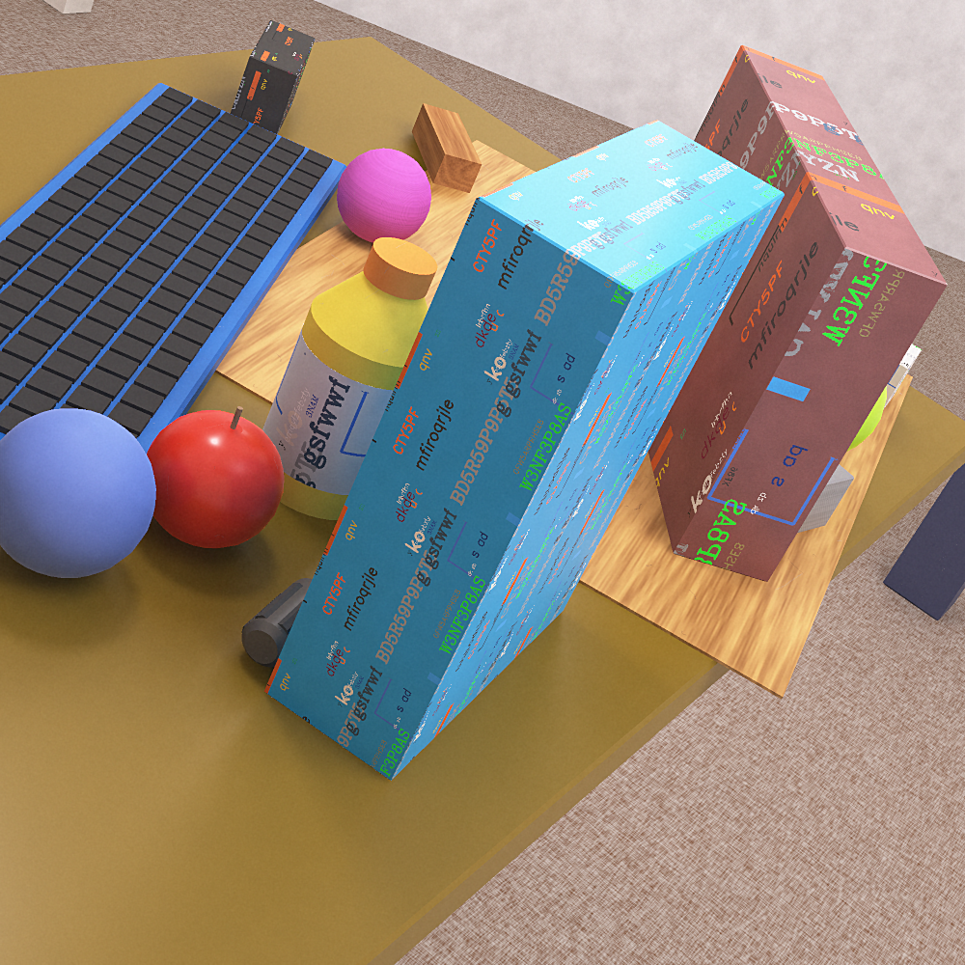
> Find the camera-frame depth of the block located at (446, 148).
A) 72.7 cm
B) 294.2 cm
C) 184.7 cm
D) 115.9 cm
D
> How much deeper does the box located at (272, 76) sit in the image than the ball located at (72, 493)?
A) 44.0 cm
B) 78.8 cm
A
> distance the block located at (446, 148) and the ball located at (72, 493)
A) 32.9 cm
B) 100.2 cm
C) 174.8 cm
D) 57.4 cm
D
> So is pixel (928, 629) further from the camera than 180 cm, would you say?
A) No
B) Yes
B
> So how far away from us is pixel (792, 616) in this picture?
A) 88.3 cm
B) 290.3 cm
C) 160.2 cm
A
